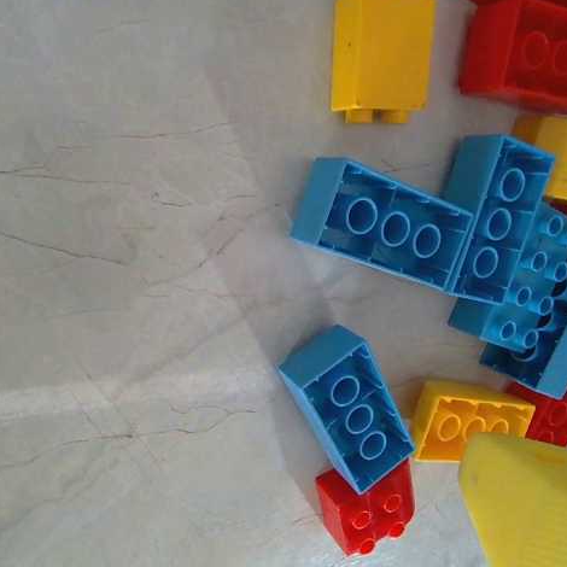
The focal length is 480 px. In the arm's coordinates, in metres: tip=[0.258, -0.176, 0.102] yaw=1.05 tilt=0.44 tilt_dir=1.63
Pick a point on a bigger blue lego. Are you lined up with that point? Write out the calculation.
Bigger blue lego: pixel (335, 383)
Spot straight below the gripper: (134, 330)
Error right in the picture ≈ 0.070 m
Error up in the picture ≈ -0.023 m
Picture right, in the arm's axes = (cos(yaw), sin(yaw)) = (cos(1.05), sin(1.05)) = (0.498, 0.867)
Picture up, in the arm's axes = (-sin(yaw), cos(yaw)) = (-0.867, 0.498)
Move = error right · picture right + error up · picture up = 0.070 · (0.498, 0.867) + (-0.023) · (-0.867, 0.498) = (0.055, 0.049) m
Goal = tip + move = (0.258, -0.176) + (0.055, 0.049) = (0.313, -0.127) m
Length of the move = √(0.055² + 0.049²) = 0.074 m
Lined up (within 0.02 m)? 0.074 ≥ 0.02, so no
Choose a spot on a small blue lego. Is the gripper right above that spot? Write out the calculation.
Small blue lego: pixel (507, 325)
Spot straight below the gripper: (134, 330)
Error right in the picture ≈ 0.157 m
Error up in the picture ≈ -0.011 m
Picture right, in the arm's axes = (cos(yaw), sin(yaw)) = (cos(1.05), sin(1.05)) = (0.498, 0.867)
Picture up, in the arm's axes = (-sin(yaw), cos(yaw)) = (-0.867, 0.498)
Move = error right · picture right + error up · picture up = 0.157 · (0.498, 0.867) + (-0.011) · (-0.867, 0.498) = (0.088, 0.131) m
Goal = tip + move = (0.258, -0.176) + (0.088, 0.131) = (0.346, -0.045) m
Length of the move = √(0.088² + 0.131²) = 0.158 m
Lined up (within 0.02 m)? 0.158 ≥ 0.02, so no
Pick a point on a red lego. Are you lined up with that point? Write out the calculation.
Red lego: pixel (360, 519)
Spot straight below the gripper: (134, 330)
Error right in the picture ≈ 0.088 m
Error up in the picture ≈ -0.091 m
Picture right, in the arm's axes = (cos(yaw), sin(yaw)) = (cos(1.05), sin(1.05)) = (0.498, 0.867)
Picture up, in the arm's axes = (-sin(yaw), cos(yaw)) = (-0.867, 0.498)
Move = error right · picture right + error up · picture up = 0.088 · (0.498, 0.867) + (-0.091) · (-0.867, 0.498) = (0.123, 0.031) m
Goal = tip + move = (0.258, -0.176) + (0.123, 0.031) = (0.381, -0.145) m
Length of the move = √(0.123² + 0.031²) = 0.127 m
Lined up (within 0.02 m)? 0.127 ≥ 0.02, so no
